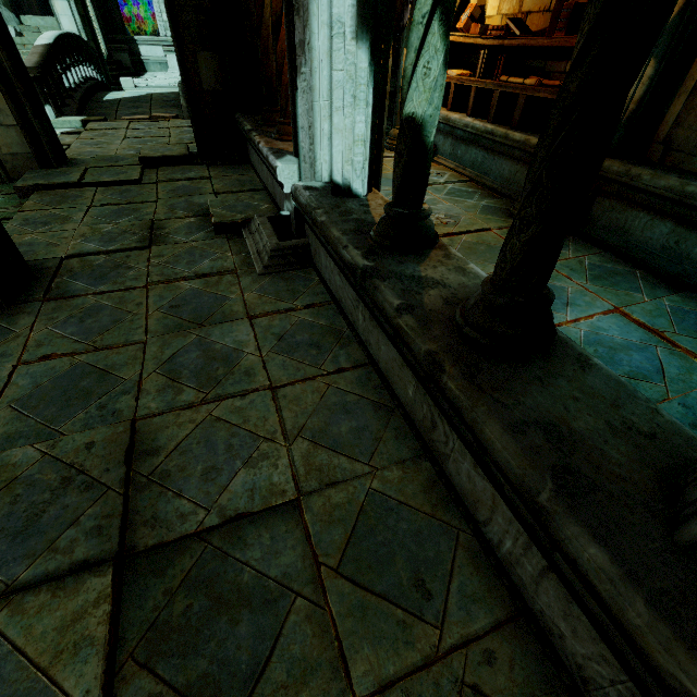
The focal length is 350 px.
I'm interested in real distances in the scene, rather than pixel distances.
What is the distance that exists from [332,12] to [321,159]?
976mm

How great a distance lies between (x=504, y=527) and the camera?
4.73 ft

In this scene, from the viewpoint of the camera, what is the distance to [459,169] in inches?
249

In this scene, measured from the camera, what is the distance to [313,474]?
6.15 feet

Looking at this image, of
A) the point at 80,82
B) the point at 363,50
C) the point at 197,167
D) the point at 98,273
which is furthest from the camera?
the point at 80,82

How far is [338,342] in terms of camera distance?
2.68m

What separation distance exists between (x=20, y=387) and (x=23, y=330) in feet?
2.23

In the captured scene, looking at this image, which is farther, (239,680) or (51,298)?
(51,298)

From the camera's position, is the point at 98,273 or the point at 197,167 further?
the point at 197,167

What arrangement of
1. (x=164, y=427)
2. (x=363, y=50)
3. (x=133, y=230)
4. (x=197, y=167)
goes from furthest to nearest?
(x=197, y=167), (x=133, y=230), (x=363, y=50), (x=164, y=427)

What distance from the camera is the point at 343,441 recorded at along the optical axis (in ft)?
6.66

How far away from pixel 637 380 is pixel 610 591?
2255 millimetres

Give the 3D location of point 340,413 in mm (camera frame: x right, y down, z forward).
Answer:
(-51, 406, 2186)

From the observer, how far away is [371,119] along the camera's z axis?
260 centimetres

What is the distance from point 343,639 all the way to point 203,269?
3122 millimetres

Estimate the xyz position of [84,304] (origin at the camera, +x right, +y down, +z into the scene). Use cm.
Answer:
(-225, -38, 297)

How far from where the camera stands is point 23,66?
202 inches

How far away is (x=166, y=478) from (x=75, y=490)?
414mm

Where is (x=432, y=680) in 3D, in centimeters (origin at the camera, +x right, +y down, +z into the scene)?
(31, 122, 128)

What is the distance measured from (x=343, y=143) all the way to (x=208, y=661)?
305 centimetres

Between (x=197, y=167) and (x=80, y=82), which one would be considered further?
(x=80, y=82)

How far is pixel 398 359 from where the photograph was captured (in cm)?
209

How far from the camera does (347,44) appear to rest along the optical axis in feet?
7.35
